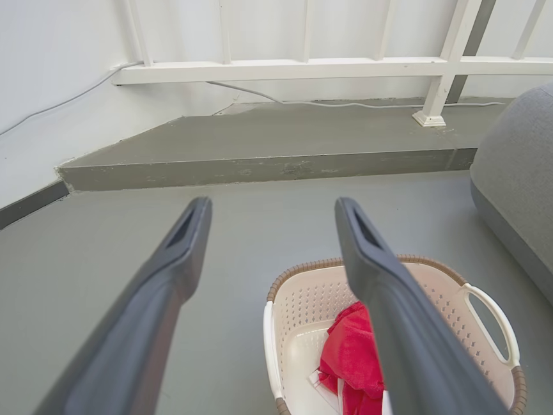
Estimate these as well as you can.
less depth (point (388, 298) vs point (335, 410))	point (388, 298)
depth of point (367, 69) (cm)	76.8
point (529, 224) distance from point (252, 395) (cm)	52.2
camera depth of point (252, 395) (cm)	45.6
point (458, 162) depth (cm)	84.2
